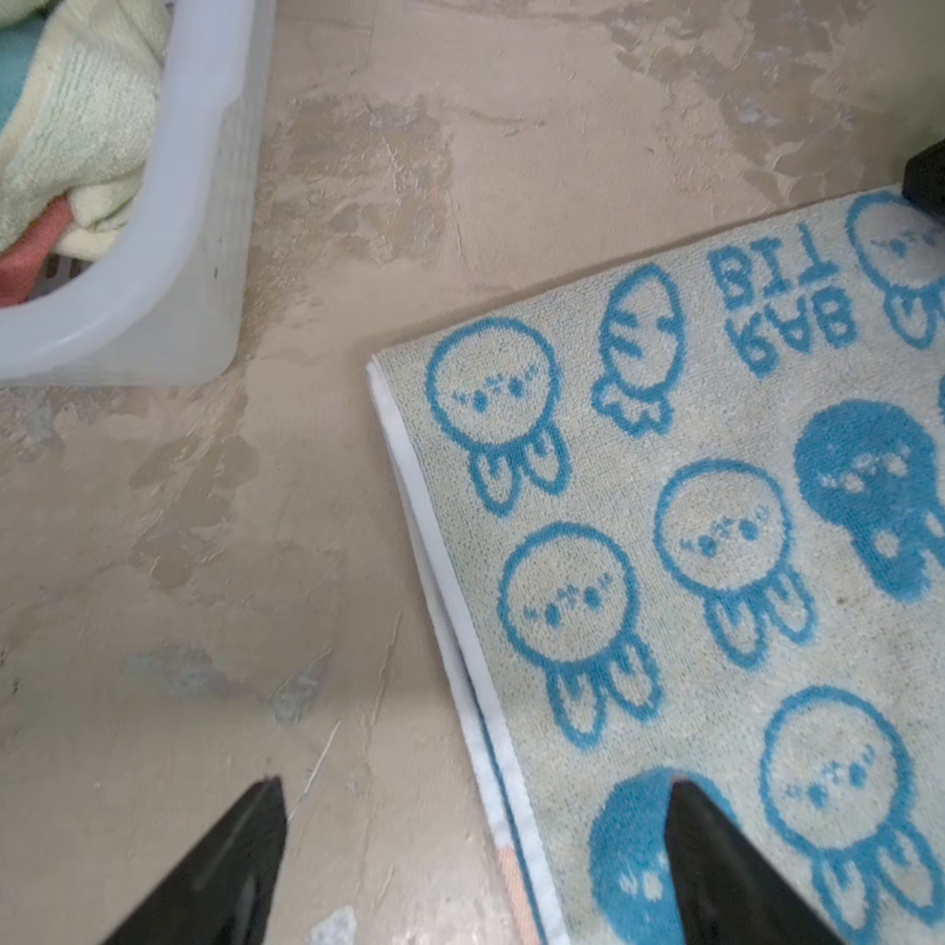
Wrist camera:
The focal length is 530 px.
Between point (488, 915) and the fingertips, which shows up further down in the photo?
Point (488, 915).
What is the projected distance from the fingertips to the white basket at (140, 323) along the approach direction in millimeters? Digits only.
46
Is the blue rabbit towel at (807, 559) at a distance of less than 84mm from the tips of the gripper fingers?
No.
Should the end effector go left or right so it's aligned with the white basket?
left
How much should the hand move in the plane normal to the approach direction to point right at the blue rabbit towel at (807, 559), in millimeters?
right 121 / down 29
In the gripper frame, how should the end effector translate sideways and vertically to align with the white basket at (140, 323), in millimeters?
left 66 / up 62
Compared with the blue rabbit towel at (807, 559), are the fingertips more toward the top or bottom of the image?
Bottom.
